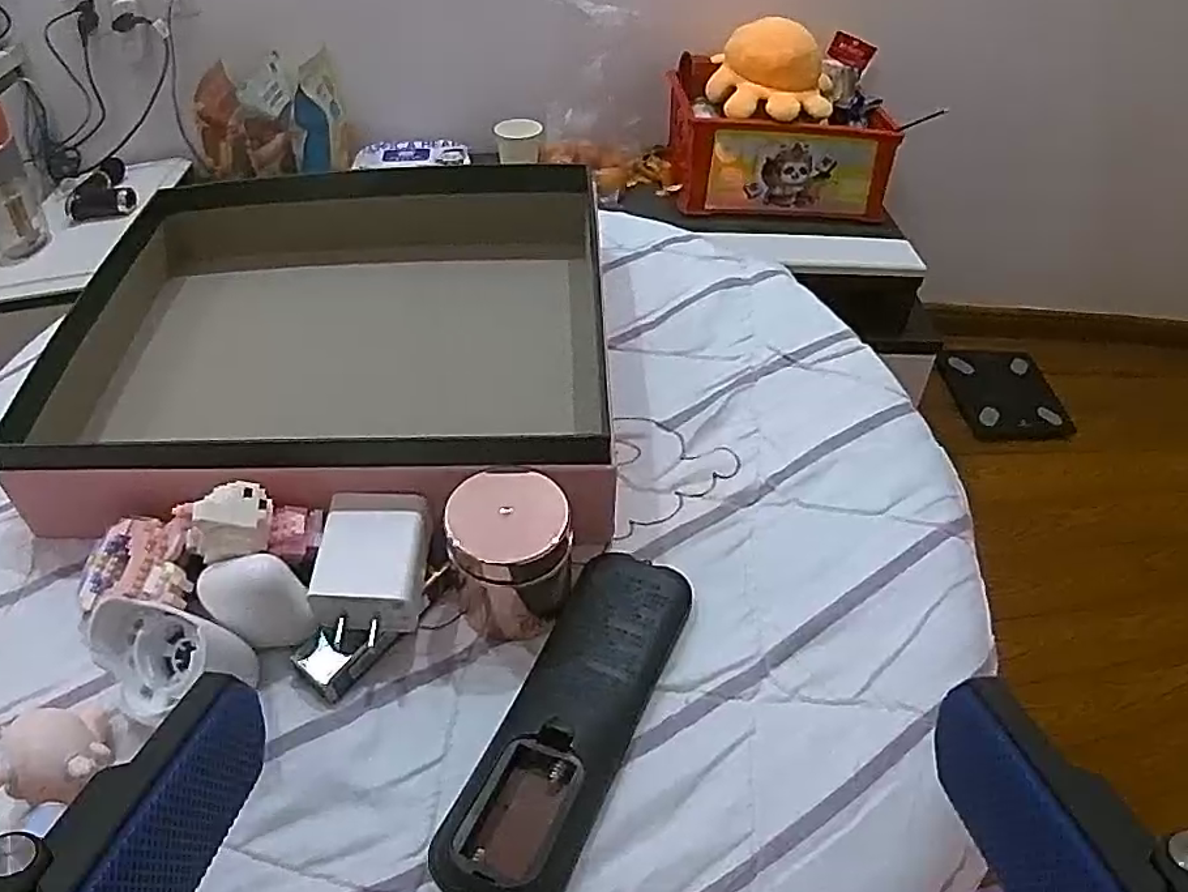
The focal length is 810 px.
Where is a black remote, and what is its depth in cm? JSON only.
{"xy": [504, 854], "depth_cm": 22.1}
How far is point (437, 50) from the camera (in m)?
1.089
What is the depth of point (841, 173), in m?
1.051
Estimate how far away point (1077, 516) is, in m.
1.225
